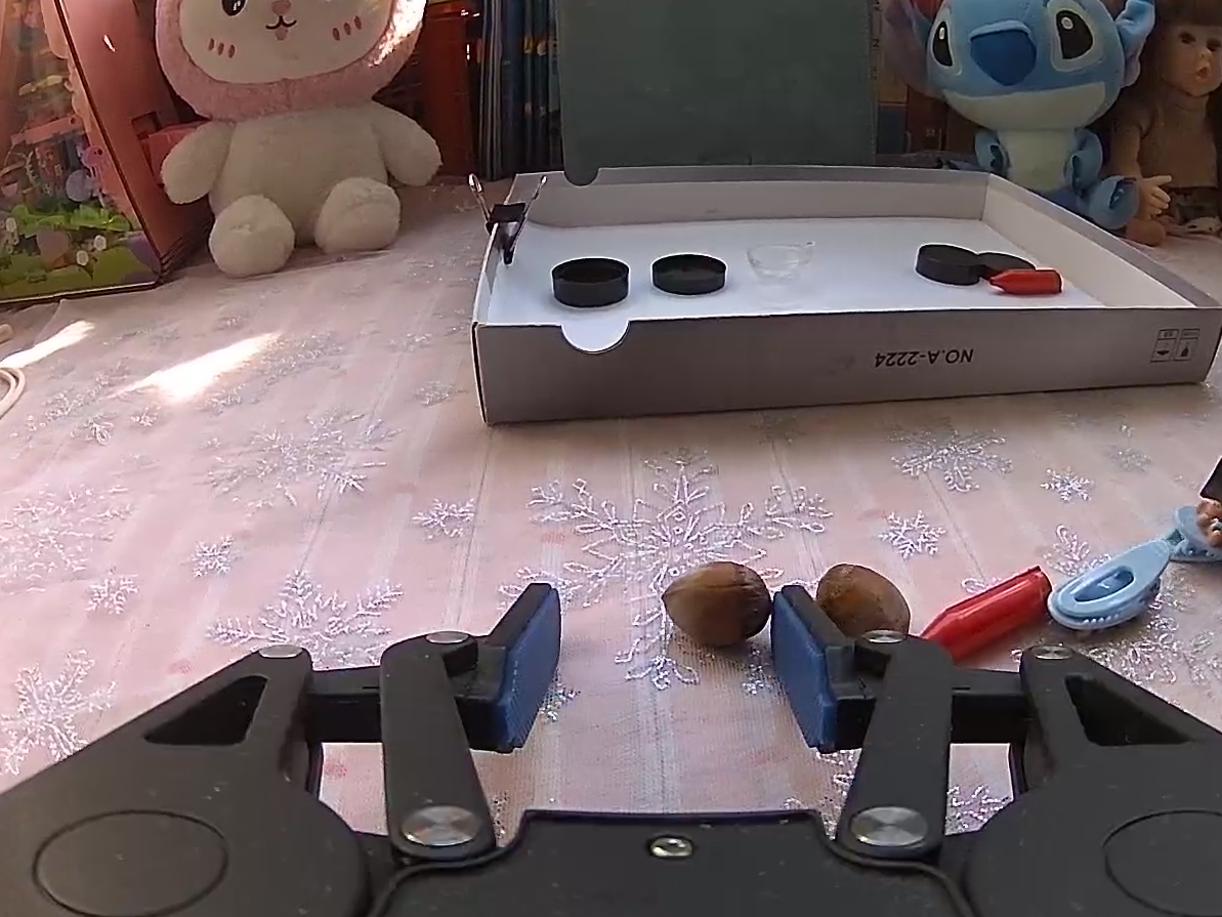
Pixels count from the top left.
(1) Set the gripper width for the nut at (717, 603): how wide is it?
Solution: 2.1 centimetres
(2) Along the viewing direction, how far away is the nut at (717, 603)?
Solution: 16.0 centimetres
